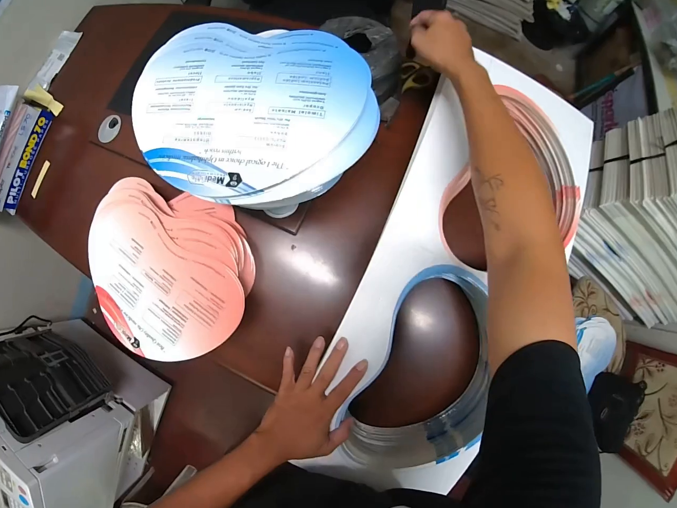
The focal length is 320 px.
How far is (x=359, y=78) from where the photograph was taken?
333mm

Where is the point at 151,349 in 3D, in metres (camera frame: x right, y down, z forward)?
(-0.286, 0.146, 0.423)

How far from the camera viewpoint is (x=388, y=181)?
577 millimetres

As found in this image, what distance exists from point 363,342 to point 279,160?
0.243 metres

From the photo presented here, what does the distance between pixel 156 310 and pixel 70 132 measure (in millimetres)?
551

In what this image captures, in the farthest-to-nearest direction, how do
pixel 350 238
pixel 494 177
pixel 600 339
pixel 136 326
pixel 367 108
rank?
pixel 600 339
pixel 350 238
pixel 136 326
pixel 367 108
pixel 494 177

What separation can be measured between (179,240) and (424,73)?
535mm

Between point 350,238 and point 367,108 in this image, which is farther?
point 350,238

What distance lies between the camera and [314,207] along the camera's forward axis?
1.764 ft

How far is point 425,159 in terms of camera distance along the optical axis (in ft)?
1.357

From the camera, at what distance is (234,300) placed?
0.436 metres

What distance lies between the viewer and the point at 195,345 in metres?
0.427

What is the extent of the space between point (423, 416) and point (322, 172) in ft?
1.411

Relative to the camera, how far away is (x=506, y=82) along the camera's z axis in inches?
15.84

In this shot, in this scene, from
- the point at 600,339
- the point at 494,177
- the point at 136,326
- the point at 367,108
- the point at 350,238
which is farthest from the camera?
the point at 600,339

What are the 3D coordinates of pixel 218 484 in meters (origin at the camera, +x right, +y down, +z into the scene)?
(-0.133, 0.269, 0.287)

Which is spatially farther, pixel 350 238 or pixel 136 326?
pixel 350 238

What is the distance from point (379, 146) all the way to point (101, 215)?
0.505 m

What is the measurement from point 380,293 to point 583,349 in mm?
867

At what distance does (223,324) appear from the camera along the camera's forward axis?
0.433m

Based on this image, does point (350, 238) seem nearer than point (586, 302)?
Yes

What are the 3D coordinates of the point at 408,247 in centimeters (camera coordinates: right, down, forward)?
(9.0, -0.8, 40.6)

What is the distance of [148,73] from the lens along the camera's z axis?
0.325 m
